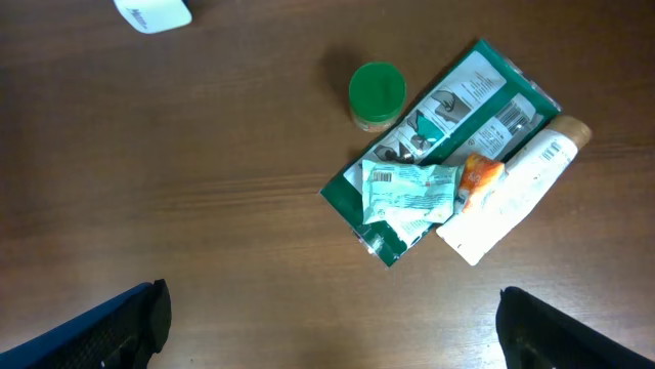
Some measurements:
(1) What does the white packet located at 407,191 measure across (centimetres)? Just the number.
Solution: 7.0
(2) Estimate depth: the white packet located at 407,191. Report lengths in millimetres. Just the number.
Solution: 416
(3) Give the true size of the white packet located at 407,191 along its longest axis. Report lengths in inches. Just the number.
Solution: 4.4
